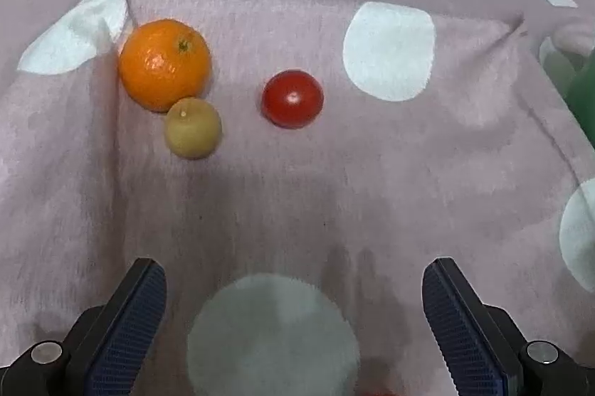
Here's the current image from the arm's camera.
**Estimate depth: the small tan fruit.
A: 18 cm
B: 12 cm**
A: 18 cm

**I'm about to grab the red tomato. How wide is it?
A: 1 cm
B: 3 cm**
B: 3 cm

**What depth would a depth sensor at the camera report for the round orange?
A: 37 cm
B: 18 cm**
B: 18 cm

